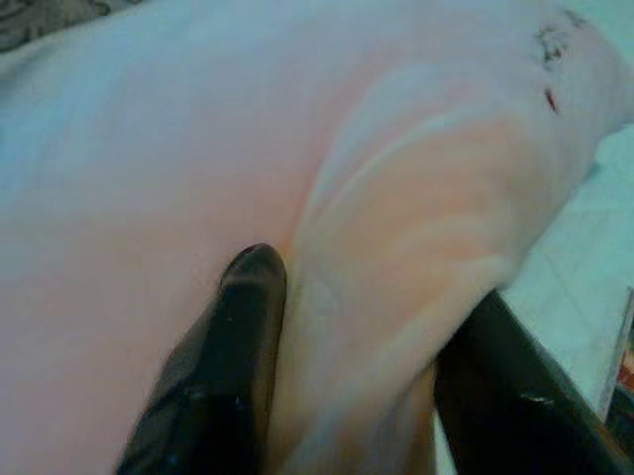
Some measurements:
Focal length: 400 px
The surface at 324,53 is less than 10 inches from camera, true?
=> Yes
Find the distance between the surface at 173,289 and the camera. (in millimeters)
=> Roughly 103 millimeters
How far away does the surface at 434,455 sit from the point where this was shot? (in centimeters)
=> Roughly 7.2 centimeters
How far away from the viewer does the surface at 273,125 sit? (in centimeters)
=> Roughly 12.9 centimeters
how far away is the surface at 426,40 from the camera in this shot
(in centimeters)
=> Roughly 14.4 centimeters
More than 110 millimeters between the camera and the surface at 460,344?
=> No
